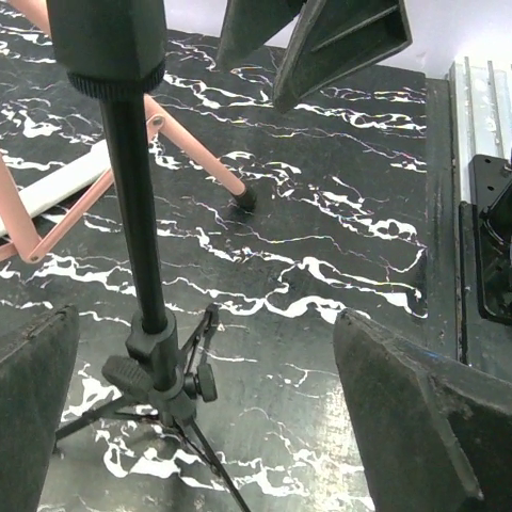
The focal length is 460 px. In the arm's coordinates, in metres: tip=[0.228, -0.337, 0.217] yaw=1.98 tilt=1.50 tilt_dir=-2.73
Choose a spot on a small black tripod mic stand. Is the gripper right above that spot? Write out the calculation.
Small black tripod mic stand: pixel (108, 32)
Spot straight below the gripper: (197, 460)
Gap right in the picture ≈ -0.020 m
Gap up in the picture ≈ 0.014 m
Picture right, in the arm's axes = (cos(yaw), sin(yaw)) = (cos(1.98), sin(1.98)) = (-0.398, 0.917)
Picture up, in the arm's axes = (-sin(yaw), cos(yaw)) = (-0.917, -0.398)
Move = gap right × picture right + gap up × picture up = -0.020 × (-0.398, 0.917) + 0.014 × (-0.917, -0.398) = (-0.005, -0.024) m
New position = tip + move = (0.228, -0.337) + (-0.005, -0.024) = (0.223, -0.361) m
Length of the move = √((-0.005)² + (-0.024)²) = 0.025 m
Lined up (within 0.02 m)? 0.025 ≥ 0.02, so no
